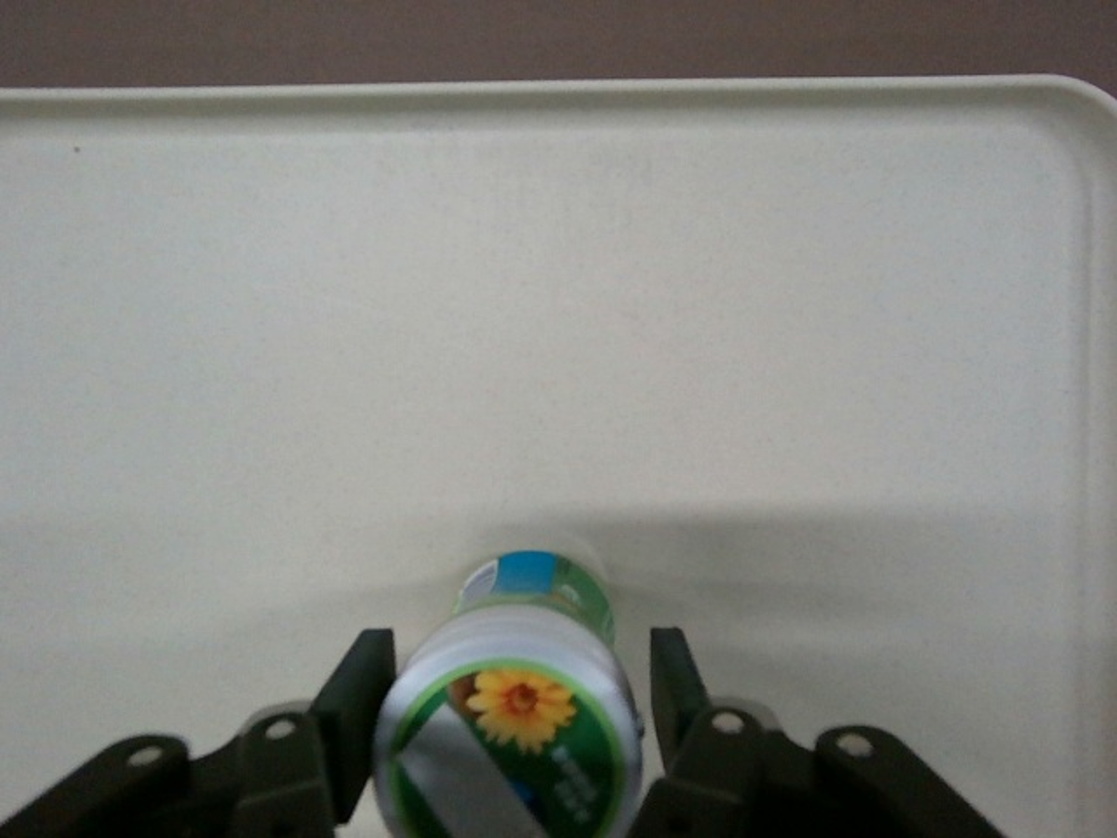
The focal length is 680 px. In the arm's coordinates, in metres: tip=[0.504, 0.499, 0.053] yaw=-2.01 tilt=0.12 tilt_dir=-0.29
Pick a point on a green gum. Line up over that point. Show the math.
Green gum: pixel (513, 734)
Spot straight below the gripper: (524, 650)
Gap right in the picture ≈ -0.001 m
Gap up in the picture ≈ -0.008 m
Picture right, in the arm's axes = (cos(yaw), sin(yaw)) = (cos(-2.01), sin(-2.01)) = (-0.425, -0.905)
Picture up, in the arm's axes = (-sin(yaw), cos(yaw)) = (0.905, -0.425)
Move = gap right × picture right + gap up × picture up = -0.001 × (-0.425, -0.905) + (-0.008) × (0.905, -0.425) = (-0.007, 0.004) m
New position = tip + move = (0.504, 0.499) + (-0.007, 0.004) = (0.497, 0.503) m
Distance to move = √((-0.007)² + 0.004²) = 0.008 m
Lined up before the move (within 0.02 m)? 0.008 < 0.02, so yes
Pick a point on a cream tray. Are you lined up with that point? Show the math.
Cream tray: pixel (524, 262)
Spot straight below the gripper: (524, 650)
Gap right in the picture ≈ -0.002 m
Gap up in the picture ≈ 0.102 m
Picture right, in the arm's axes = (cos(yaw), sin(yaw)) = (cos(-2.01), sin(-2.01)) = (-0.425, -0.905)
Picture up, in the arm's axes = (-sin(yaw), cos(yaw)) = (0.905, -0.425)
Move = gap right × picture right + gap up × picture up = -0.002 × (-0.425, -0.905) + 0.102 × (0.905, -0.425) = (0.093, -0.042) m
New position = tip + move = (0.504, 0.499) + (0.093, -0.042) = (0.597, 0.457) m
Distance to move = √(0.093² + (-0.042)²) = 0.102 m
Lined up (within 0.02 m)? 0.102 ≥ 0.02, so no
